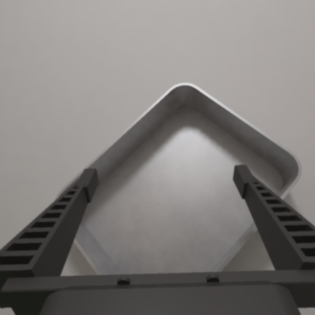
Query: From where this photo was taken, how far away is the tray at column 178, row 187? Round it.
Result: 25 cm
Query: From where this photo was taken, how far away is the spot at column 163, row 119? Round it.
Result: 27 cm
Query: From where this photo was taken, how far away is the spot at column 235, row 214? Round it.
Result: 23 cm
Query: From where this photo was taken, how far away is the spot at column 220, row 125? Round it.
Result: 26 cm
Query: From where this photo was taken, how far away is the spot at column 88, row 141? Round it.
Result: 30 cm
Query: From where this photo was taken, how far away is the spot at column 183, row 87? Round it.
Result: 25 cm
